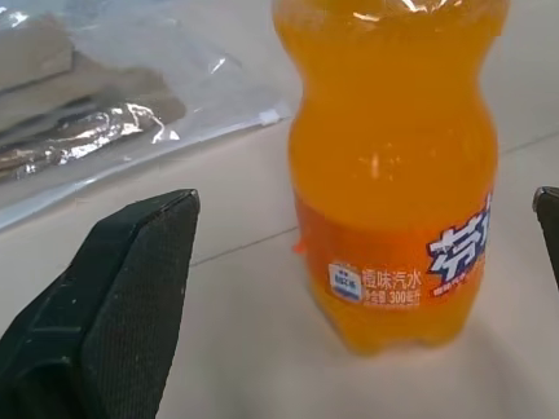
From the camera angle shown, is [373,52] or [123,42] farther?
[123,42]

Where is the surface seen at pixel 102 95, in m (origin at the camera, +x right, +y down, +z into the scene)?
(-0.089, -0.058, 0.262)

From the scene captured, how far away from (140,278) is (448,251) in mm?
82

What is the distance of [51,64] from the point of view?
29.3cm

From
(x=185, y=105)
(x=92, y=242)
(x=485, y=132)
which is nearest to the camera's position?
(x=92, y=242)

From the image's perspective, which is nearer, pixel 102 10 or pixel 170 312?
pixel 170 312

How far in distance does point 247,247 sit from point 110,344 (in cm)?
13.6

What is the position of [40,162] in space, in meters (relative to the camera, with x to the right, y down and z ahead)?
(-0.111, -0.022, 0.247)

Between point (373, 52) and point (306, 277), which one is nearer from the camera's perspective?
point (373, 52)

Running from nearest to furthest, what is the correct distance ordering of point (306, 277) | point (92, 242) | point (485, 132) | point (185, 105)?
point (92, 242) < point (485, 132) < point (306, 277) < point (185, 105)

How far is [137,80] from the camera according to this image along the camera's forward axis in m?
0.27

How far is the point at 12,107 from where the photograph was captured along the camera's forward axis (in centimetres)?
25.7

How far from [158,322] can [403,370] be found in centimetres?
9.5

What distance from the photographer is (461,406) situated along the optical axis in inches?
5.45

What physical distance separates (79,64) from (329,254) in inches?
8.52

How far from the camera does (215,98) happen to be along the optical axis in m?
0.27

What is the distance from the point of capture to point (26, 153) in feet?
0.80

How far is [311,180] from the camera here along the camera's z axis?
0.437 feet

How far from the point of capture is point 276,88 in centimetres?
28.4

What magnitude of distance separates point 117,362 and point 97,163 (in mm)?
197

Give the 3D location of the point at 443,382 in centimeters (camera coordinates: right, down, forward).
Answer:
(4.7, 5.0, 14.5)

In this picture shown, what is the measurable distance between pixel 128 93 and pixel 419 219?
191 millimetres

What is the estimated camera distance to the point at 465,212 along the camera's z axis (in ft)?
0.41
